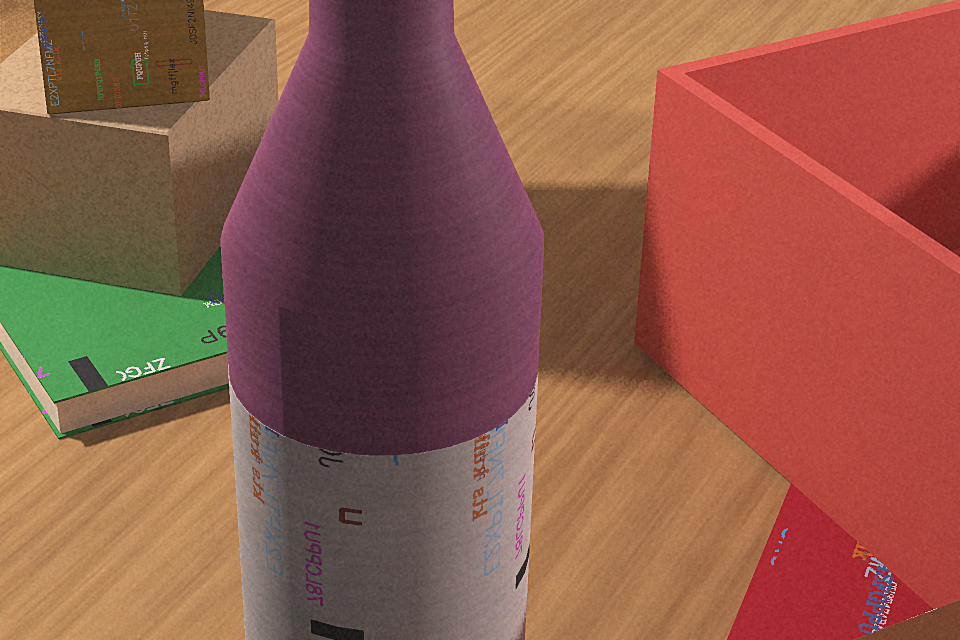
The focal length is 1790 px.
(1) The point at column 884, row 126 and the point at column 475, row 310: which one is nearer to the camera?
Solution: point at column 475, row 310
(2) Which one is more in the foreground, the point at column 851, row 14 or the point at column 272, row 625?
Solution: point at column 272, row 625
(3) Camera-to-point at column 941, row 382 range, in metres?
Solution: 0.557
